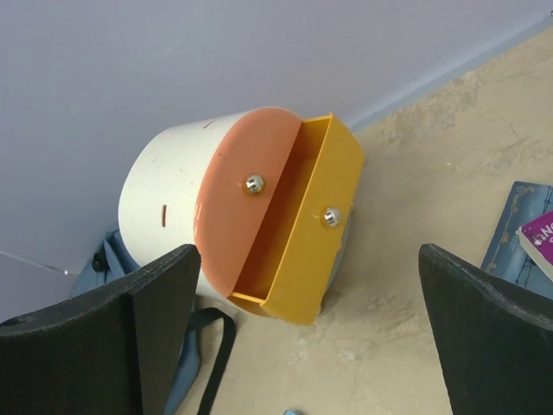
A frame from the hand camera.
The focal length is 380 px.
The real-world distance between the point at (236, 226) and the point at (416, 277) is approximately 23.3 cm.
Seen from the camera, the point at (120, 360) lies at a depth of 9.2 cm.
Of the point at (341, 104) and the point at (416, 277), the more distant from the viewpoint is the point at (341, 104).
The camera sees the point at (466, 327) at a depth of 10.0 cm.
